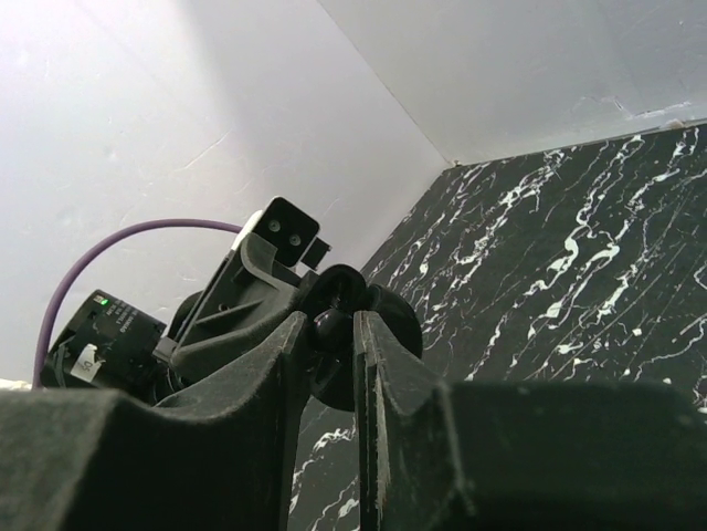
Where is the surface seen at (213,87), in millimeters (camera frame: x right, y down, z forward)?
(-224, -289, 687)

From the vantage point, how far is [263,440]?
0.073m

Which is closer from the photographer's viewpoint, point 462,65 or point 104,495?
point 104,495

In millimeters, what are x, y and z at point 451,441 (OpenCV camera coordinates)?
(8, 14, 36)

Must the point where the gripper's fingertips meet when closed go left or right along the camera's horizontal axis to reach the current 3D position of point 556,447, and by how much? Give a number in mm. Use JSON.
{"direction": "right", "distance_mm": 23}

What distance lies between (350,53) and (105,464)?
843 mm

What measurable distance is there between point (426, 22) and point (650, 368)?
548 millimetres

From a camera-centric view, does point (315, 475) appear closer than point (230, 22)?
Yes

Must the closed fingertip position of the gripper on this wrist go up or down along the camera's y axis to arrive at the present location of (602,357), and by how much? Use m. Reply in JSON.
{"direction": "down", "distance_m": 0.052}

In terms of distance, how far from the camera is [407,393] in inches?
3.02

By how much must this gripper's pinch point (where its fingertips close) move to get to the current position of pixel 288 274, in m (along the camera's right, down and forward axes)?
(-0.034, -0.013, 0.128)

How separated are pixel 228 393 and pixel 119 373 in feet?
0.750

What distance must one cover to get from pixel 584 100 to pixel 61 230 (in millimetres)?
742

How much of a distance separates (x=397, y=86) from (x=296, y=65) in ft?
0.605

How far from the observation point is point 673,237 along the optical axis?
366 millimetres

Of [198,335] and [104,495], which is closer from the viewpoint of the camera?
[104,495]

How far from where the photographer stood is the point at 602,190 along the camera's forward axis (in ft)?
1.556

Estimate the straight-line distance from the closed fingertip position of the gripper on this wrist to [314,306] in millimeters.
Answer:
25

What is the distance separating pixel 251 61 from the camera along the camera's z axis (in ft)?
2.316

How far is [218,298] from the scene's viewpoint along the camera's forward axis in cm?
24.1

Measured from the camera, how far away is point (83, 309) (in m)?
0.266

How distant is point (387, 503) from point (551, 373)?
33.4 cm

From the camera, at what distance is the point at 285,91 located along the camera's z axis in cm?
73.3

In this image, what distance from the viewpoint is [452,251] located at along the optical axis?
609mm

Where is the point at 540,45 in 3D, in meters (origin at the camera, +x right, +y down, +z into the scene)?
(0.233, -0.279, 0.538)

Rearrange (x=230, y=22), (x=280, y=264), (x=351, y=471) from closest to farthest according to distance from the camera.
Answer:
1. (x=280, y=264)
2. (x=351, y=471)
3. (x=230, y=22)

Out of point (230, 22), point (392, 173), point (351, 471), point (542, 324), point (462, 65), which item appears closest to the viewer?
point (542, 324)
